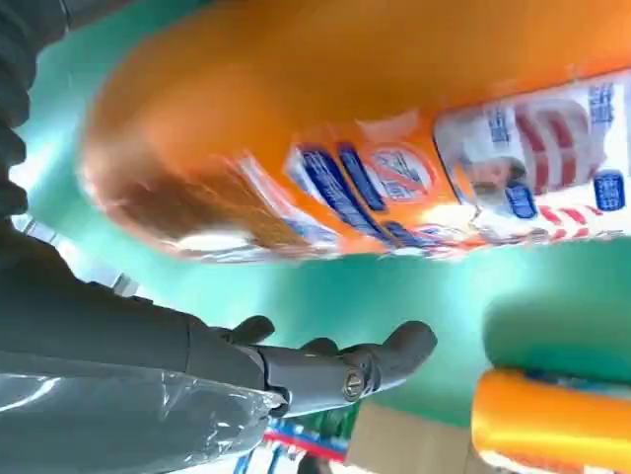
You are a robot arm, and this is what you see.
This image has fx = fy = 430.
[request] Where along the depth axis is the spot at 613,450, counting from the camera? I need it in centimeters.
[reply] ~27.5 cm.
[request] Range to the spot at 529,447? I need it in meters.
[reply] ~0.308 m.
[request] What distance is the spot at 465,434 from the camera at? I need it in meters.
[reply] ~0.615 m.
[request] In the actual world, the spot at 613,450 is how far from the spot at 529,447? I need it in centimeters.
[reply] ~5.3 cm.
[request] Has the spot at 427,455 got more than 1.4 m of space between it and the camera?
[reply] No.
